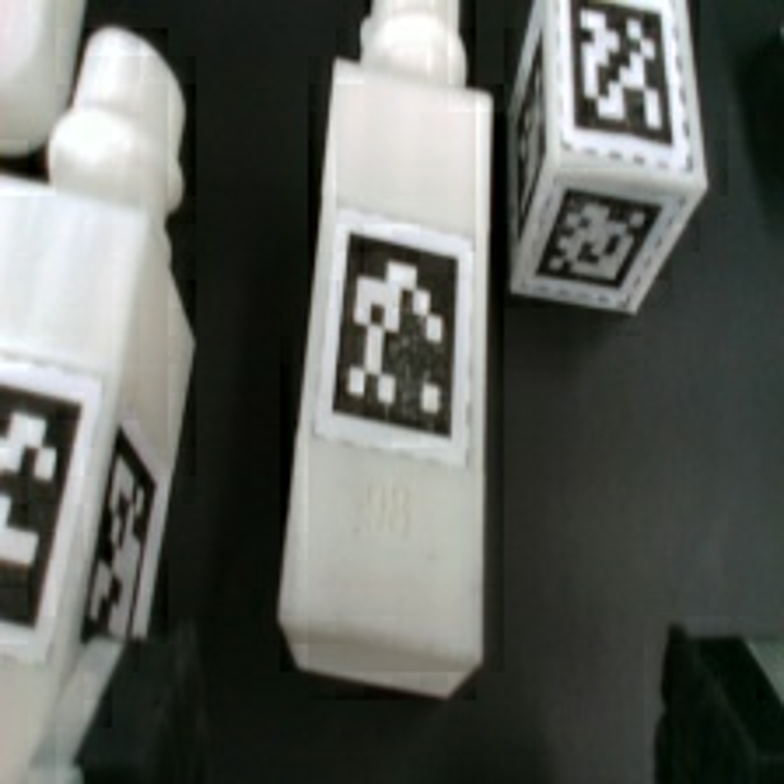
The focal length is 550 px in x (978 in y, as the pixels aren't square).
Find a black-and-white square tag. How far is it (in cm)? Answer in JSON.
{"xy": [397, 341], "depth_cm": 9.4}
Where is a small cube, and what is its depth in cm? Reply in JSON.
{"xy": [607, 159], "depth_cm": 10.7}
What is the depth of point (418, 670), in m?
0.092
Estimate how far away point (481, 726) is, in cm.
10.9
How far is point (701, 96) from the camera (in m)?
0.151
